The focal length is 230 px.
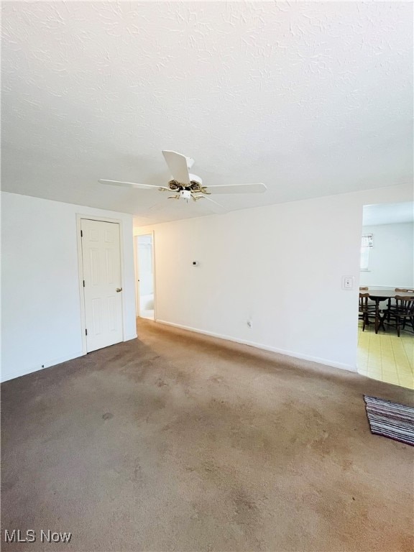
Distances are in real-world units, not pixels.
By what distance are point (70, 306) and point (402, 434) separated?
163 inches

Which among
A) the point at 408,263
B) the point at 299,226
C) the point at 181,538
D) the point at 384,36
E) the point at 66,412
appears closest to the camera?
the point at 384,36

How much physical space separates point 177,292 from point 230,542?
13.0ft

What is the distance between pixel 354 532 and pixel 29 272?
3919 mm

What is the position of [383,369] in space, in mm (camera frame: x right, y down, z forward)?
(2406, 1279, 3125)

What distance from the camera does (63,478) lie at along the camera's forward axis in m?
1.59

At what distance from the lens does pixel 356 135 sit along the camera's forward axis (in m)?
1.62

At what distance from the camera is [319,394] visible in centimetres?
251

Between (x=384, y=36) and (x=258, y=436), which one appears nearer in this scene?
(x=384, y=36)

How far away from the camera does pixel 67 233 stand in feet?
11.2

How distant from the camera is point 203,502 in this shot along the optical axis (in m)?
1.42

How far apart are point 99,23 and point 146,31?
174 millimetres

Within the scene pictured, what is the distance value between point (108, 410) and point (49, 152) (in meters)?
2.42

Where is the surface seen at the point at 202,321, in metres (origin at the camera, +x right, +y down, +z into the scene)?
(-0.09, 0.92, 4.60)

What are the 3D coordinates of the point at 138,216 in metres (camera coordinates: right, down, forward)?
(-1.33, -1.15, 4.44)

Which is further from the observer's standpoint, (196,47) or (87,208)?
(87,208)

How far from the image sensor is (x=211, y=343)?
13.3 ft

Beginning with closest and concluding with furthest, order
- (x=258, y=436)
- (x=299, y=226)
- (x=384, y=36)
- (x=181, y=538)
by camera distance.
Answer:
1. (x=384, y=36)
2. (x=181, y=538)
3. (x=258, y=436)
4. (x=299, y=226)

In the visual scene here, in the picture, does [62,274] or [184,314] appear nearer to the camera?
[62,274]

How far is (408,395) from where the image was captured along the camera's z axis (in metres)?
2.51

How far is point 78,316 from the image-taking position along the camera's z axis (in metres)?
3.58

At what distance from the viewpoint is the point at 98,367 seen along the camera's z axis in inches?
127

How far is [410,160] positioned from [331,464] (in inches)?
102
